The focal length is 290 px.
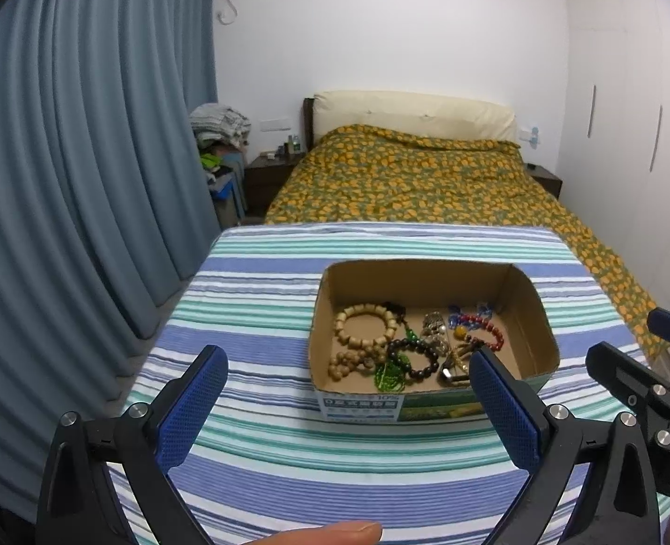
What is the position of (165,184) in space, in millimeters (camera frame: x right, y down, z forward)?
(-991, -505, 1411)

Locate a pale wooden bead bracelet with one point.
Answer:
(365,326)

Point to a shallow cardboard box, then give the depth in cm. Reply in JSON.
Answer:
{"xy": [531, 326], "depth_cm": 32.8}

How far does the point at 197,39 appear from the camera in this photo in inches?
59.42

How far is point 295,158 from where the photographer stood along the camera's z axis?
7.186ft

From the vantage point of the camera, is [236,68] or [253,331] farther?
[236,68]

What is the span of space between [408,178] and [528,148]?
145.0cm

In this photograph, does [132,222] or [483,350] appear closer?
[483,350]

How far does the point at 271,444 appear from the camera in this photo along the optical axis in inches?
11.30

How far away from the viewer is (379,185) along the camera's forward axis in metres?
1.607

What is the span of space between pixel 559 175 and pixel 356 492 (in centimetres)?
301.7

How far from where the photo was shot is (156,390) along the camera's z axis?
0.336 meters

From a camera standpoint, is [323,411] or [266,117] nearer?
[323,411]

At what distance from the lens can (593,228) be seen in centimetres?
162.7

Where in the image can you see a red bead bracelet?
(487, 328)

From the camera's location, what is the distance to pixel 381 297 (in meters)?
0.434

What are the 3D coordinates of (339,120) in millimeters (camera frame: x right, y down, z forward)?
(23, -1142, 1962)

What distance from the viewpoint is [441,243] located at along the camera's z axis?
1.924 ft

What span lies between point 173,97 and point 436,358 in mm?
1855

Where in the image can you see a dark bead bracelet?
(414, 359)

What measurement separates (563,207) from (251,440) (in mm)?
1901
